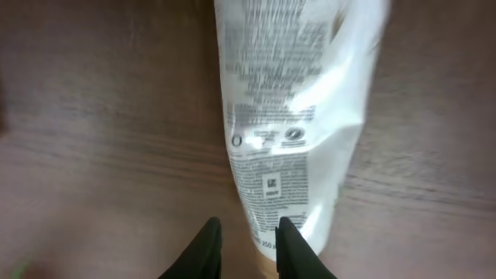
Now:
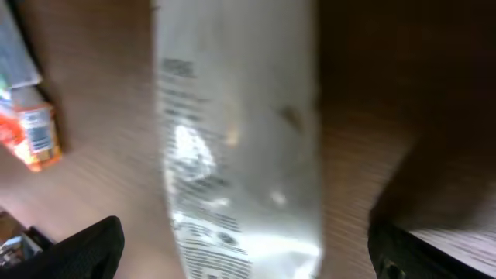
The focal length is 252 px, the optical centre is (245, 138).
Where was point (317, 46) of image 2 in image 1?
out of view
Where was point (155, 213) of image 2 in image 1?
[154, 171]
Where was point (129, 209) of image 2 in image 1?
[114, 179]
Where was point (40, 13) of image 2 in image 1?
out of view
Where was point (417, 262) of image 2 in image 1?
on the gripper
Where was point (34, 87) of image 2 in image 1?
out of view
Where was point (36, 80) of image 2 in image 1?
out of view
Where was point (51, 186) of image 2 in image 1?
out of view
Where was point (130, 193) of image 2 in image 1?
[118, 158]
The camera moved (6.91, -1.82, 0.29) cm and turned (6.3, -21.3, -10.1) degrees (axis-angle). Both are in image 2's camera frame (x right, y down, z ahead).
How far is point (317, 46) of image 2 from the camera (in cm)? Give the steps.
Same point in image 1: out of view, so can't triangulate
Depth by eye: about 7.9 cm
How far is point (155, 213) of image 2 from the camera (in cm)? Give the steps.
Same point in image 1: (154, 171)
Lens distortion: small
Corrected for the turn = (154, 171) rotated by (-6.3, 21.3, 10.1) degrees = (244, 189)
Parallax in x = 244 - 155 = 89 px
Pixels from centre = 244 - 245 = -1 px
Depth = (focal length * move right - pixels from centre * move ahead) / parallax = (252 * 6.91 - (-1) * 0.29) / 89 = (1741.32 - (-0.29)) / 89 = 1741.61 / 89 = 19.6 cm
